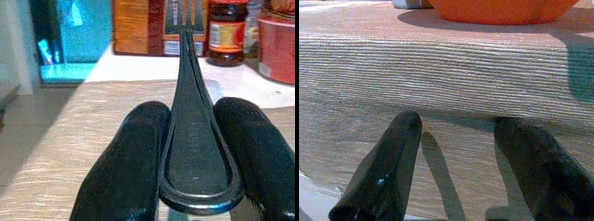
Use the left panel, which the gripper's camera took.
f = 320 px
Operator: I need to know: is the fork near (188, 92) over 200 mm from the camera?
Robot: no
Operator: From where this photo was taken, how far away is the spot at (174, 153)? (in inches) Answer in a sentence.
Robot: The distance from the camera to the spot at (174, 153) is 3.3 in.
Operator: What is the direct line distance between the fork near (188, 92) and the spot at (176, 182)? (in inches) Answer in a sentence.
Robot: The fork near (188, 92) and the spot at (176, 182) sit about 1.6 in from each other.
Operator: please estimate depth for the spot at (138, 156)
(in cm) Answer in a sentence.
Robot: The z-distance from the camera to the spot at (138, 156) is 7.1 cm.
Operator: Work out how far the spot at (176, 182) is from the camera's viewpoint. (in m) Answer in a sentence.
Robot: The spot at (176, 182) is at a depth of 0.075 m.
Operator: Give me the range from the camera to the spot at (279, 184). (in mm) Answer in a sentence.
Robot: The spot at (279, 184) sits 62 mm from the camera.
